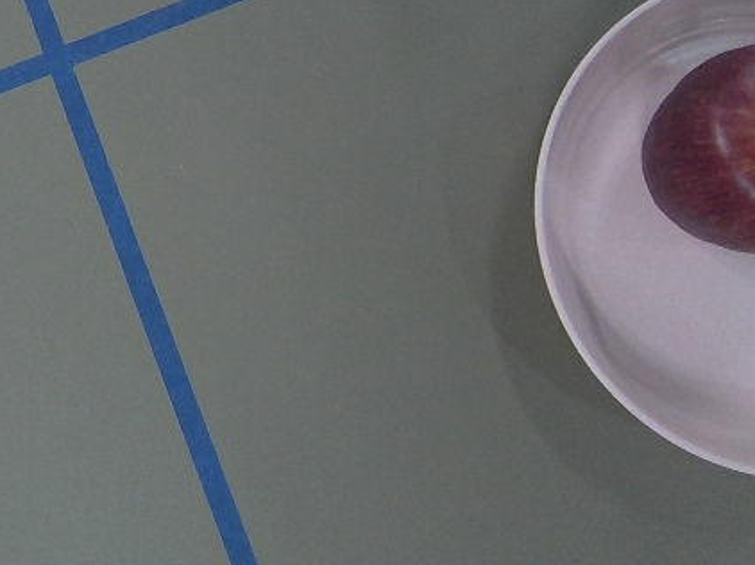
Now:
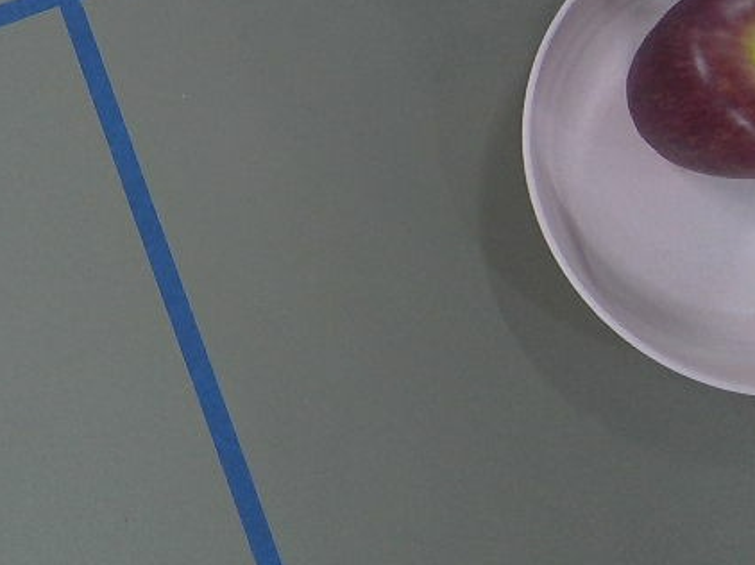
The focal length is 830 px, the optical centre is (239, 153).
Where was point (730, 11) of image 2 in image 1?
[752, 86]
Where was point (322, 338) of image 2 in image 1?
[330, 418]
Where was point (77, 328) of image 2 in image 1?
[76, 412]
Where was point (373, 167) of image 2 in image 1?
[379, 238]
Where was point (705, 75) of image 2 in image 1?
[727, 155]
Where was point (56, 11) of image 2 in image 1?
[48, 80]
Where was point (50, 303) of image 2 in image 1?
[47, 386]
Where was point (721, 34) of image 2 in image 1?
[743, 112]
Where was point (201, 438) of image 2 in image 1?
[206, 525]
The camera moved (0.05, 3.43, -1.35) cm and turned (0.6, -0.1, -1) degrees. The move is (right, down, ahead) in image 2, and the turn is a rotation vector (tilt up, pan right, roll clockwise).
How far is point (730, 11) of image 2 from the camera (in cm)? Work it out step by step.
Match in image 1: (752, 86)
Lens distortion: small
Corrected for the turn = (752, 86) rotated by (-0.6, 0.1, 1) degrees = (755, 104)
Disparity in y = 104 − 11 = 93 px
Pixels from centre = 104 − 153 = -49 px
Depth = (focal length × move down − pixels from centre × move ahead) / disparity = (830 × 3.43 − (-49) × (-1.35)) / 93 = (2846.9 − 66.15) / 93 = 2780.75 / 93 = 29.9 cm
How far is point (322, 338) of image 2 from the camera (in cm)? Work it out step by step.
Match in image 1: (330, 418)
Lens distortion: small
Corrected for the turn = (330, 418) rotated by (-0.6, 0.1, 1) degrees = (327, 429)
Disparity in y = 429 − 338 = 91 px
Pixels from centre = 429 − 153 = 276 px
Depth = (focal length × move down − pixels from centre × move ahead) / disparity = (830 × 3.43 − 276 × (-1.35)) / 91 = (2846.9 − (-372.6)) / 91 = 3219.5 / 91 = 35.4 cm
